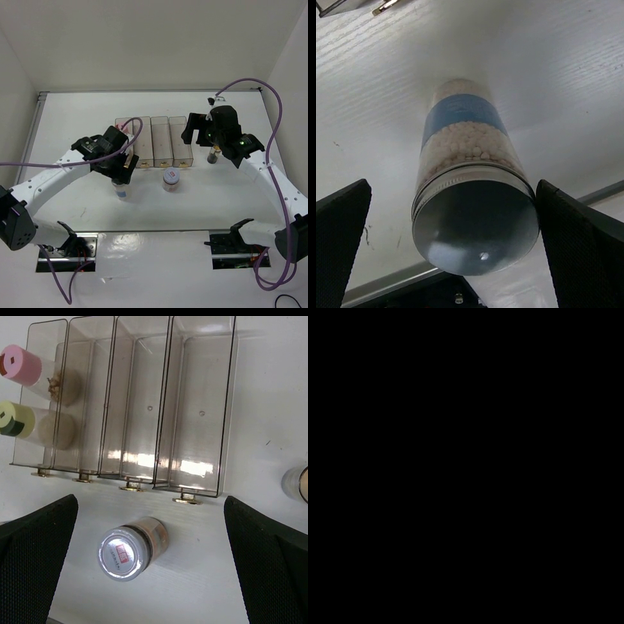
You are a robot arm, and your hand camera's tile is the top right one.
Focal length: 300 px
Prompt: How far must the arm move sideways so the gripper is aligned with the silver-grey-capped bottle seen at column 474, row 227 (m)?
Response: 0.01 m to the right

